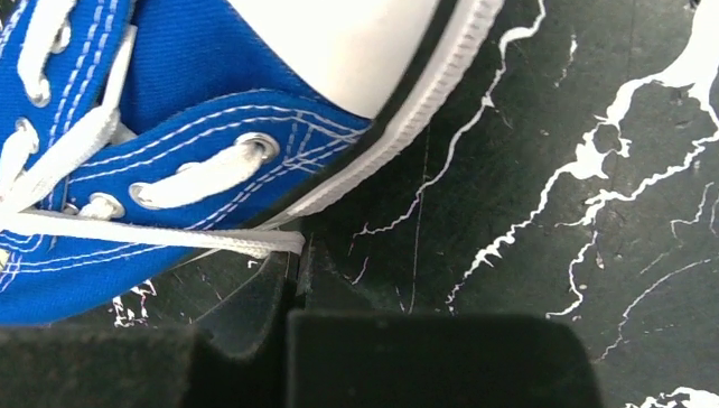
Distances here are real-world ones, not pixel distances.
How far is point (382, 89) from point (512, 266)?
0.072 meters

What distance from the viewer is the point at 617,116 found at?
4.65 inches

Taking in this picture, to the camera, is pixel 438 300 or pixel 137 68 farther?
pixel 438 300

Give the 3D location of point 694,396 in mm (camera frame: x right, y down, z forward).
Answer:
(95, 55, 146)

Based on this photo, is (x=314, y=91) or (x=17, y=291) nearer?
(x=314, y=91)

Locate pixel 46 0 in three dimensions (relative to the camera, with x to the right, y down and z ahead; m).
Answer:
(-0.066, -0.043, 0.096)

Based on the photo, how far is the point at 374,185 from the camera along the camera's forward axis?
0.145 m

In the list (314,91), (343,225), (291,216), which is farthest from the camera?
(343,225)

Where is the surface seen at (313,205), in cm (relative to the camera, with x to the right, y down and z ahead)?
(-1.3, 0.0, 13.0)

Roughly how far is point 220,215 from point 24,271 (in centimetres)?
7.1

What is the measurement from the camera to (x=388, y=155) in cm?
11.7

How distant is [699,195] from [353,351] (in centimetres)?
12.1

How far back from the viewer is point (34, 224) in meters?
0.123

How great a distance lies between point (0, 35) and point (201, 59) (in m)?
0.051

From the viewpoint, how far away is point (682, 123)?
115 mm

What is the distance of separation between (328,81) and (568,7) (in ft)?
0.191

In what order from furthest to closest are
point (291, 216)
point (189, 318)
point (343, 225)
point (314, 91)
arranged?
point (189, 318)
point (343, 225)
point (291, 216)
point (314, 91)

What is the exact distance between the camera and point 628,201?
12.6 cm

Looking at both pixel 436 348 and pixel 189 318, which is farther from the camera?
pixel 189 318

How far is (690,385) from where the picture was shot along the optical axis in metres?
0.145

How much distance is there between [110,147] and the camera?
0.111 meters

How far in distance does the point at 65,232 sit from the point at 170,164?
0.039 m

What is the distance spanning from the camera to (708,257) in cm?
12.7
